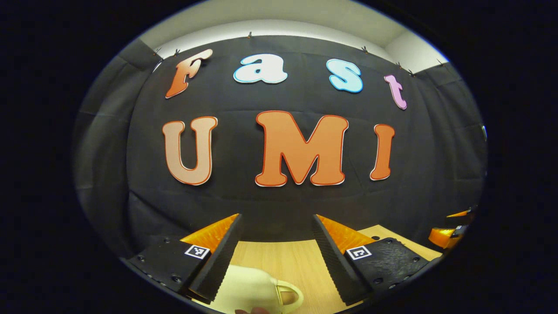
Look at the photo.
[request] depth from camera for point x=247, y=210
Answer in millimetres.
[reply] 536 millimetres.
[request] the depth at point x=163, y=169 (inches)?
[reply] 19.5 inches.
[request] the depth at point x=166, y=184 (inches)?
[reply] 20.0 inches.
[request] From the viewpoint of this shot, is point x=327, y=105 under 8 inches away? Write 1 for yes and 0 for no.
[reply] 0
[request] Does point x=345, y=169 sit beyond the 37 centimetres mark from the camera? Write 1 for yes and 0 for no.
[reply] 1
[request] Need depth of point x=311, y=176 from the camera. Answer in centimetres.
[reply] 52.7 centimetres.
